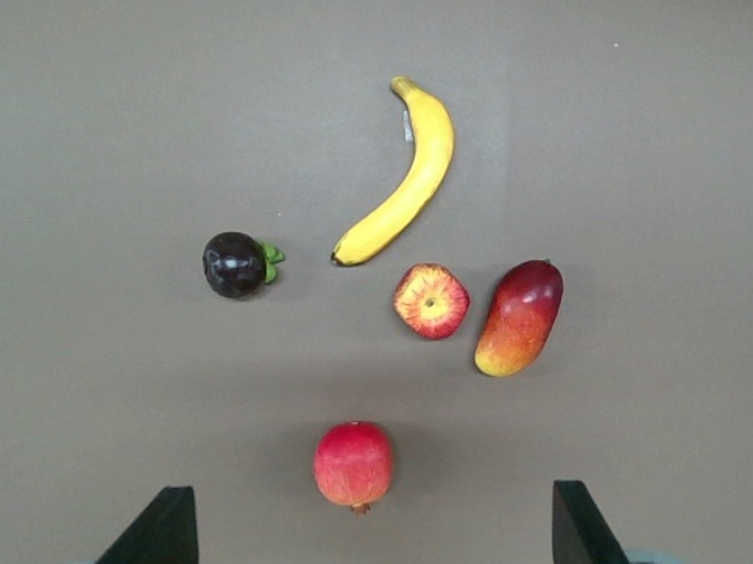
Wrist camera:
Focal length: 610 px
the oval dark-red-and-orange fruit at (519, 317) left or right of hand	right
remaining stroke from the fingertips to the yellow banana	16.4 inches
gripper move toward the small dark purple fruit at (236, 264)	6.2 inches left, then 1.2 inches up, then 15.6 inches forward
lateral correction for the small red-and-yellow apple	right
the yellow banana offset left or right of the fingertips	0.7 inches right
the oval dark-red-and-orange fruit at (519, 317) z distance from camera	22.2 inches
